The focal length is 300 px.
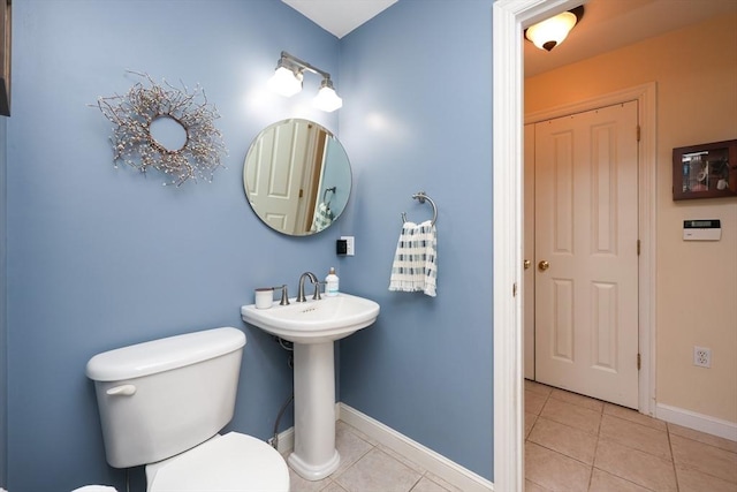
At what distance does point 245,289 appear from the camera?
1.45 metres

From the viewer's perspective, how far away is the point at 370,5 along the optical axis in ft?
5.17

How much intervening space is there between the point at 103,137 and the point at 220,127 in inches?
16.8

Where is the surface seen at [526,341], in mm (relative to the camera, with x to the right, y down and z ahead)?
(1279, 772, 2395)

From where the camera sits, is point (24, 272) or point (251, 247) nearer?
point (24, 272)

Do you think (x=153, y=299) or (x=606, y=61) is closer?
(x=153, y=299)

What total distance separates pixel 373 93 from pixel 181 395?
1.65 meters

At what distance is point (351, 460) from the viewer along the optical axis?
1509 mm

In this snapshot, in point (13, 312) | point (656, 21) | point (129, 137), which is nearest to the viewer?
point (13, 312)

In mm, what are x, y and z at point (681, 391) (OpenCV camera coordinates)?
(1882, 873, 1784)

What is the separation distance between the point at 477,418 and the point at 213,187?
1.56m

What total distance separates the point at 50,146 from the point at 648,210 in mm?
2945

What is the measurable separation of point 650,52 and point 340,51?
1.95 meters

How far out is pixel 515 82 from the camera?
3.86ft

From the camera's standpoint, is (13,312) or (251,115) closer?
(13,312)

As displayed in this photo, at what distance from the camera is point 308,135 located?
166 cm

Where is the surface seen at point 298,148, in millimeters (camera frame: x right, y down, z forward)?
(-382, -537, 1626)

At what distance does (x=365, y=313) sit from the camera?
1.31m

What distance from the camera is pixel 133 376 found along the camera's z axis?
91cm

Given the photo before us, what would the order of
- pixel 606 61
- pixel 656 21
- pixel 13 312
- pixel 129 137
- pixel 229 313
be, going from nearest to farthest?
pixel 13 312 → pixel 129 137 → pixel 229 313 → pixel 656 21 → pixel 606 61

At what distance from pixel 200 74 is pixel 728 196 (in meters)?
2.78

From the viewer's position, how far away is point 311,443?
141 centimetres

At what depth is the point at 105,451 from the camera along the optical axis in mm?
1043
